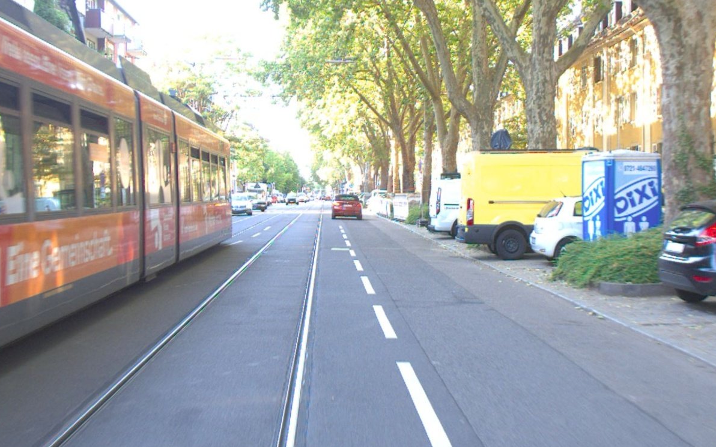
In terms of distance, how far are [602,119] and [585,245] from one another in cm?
4487

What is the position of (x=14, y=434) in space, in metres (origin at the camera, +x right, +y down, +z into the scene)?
(-2.26, 1.32, 6.40)

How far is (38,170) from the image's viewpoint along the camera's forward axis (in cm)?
894

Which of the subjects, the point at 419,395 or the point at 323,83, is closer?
the point at 419,395

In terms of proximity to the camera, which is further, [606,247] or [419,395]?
[606,247]

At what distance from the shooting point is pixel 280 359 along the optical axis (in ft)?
30.0

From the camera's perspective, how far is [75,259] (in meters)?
10.2

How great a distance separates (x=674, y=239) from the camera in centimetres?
1334

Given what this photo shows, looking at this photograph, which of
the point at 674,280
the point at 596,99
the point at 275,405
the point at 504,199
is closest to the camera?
the point at 275,405

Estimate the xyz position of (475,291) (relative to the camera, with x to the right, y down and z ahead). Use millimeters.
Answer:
(1902, 1040, 15747)

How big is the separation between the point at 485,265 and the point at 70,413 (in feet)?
51.7

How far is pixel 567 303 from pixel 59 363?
794 centimetres

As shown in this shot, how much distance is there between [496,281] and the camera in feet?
57.9

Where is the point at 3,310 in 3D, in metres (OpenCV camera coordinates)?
(-2.89, 0.68, 7.90)

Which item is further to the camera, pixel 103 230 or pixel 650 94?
pixel 650 94

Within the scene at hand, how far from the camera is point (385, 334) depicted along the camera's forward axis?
1069 centimetres

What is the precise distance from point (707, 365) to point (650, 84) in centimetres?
4472

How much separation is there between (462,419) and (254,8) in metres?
34.5

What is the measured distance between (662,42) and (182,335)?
32.5 feet

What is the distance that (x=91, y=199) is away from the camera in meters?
10.9

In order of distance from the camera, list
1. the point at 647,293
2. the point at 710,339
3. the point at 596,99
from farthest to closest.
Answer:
1. the point at 596,99
2. the point at 647,293
3. the point at 710,339

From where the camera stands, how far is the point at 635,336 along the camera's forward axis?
1100 cm

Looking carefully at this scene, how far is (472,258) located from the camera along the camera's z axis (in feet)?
78.2
